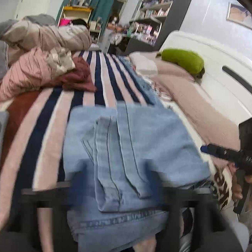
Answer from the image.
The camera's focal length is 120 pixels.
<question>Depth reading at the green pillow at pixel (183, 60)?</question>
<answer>About 72.9 cm</answer>
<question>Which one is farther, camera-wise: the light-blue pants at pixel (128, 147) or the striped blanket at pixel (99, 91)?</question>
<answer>The striped blanket</answer>
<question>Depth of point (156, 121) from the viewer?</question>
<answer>About 22.1 cm</answer>
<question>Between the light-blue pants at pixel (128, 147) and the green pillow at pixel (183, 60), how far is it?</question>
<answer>About 89.0 cm</answer>
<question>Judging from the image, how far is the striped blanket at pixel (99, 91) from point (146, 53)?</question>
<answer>About 97.7 cm</answer>
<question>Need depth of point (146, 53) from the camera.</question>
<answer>About 107.0 cm</answer>
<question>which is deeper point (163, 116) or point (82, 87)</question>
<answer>Point (82, 87)</answer>
